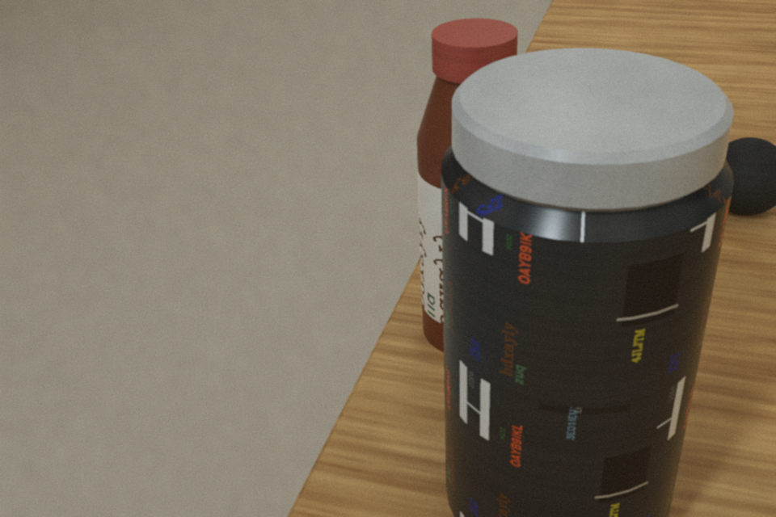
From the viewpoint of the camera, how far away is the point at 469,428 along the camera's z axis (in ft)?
0.817

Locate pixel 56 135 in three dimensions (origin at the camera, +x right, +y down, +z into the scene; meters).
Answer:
(-0.925, -0.344, 2.427)

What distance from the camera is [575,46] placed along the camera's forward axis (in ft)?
2.127

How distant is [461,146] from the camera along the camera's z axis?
21.1cm

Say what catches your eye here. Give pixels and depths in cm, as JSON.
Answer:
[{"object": "jar", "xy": [577, 279], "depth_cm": 20.1}]

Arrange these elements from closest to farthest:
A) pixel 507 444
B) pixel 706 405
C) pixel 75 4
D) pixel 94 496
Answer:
pixel 507 444 < pixel 706 405 < pixel 94 496 < pixel 75 4

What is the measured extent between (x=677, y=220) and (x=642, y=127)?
0.90 inches

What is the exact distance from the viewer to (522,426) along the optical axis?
0.761 ft

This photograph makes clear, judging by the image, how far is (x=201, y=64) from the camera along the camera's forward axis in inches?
111.70

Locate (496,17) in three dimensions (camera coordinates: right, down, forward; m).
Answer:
(0.385, -0.855, 3.087)

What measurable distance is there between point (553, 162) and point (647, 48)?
49.3 cm

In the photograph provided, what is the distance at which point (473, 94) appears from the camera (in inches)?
8.56

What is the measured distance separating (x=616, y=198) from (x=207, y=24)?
317.7cm

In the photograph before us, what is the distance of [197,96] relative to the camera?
8.568 ft

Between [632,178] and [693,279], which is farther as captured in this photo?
[693,279]

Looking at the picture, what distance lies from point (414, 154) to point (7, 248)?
3.239ft

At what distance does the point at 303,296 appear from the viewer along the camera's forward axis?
1730mm

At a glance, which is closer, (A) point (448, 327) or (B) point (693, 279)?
(B) point (693, 279)
